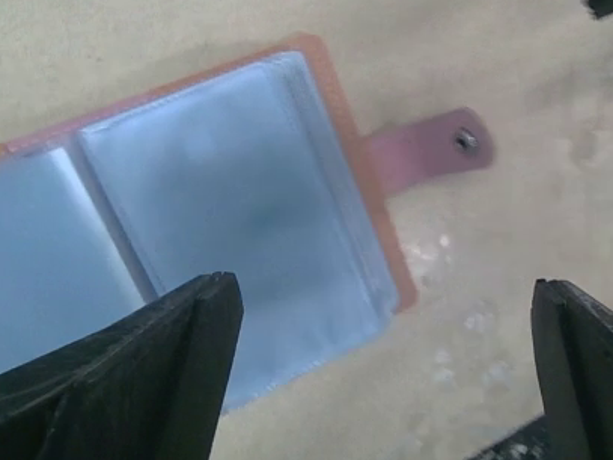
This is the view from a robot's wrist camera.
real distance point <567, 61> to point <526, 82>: 2.3cm
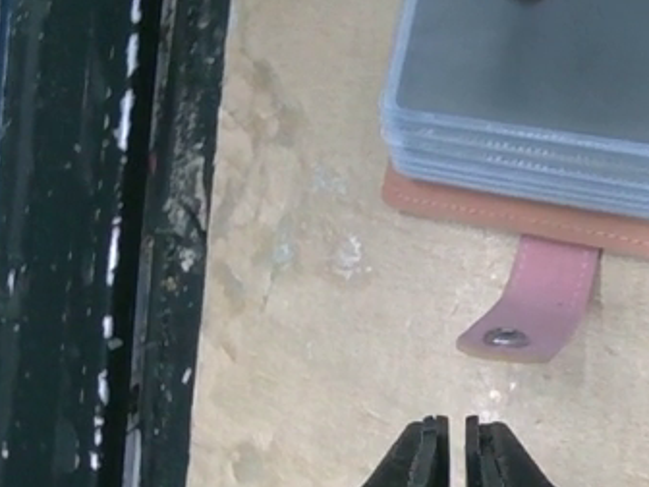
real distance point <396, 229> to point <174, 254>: 8.3cm
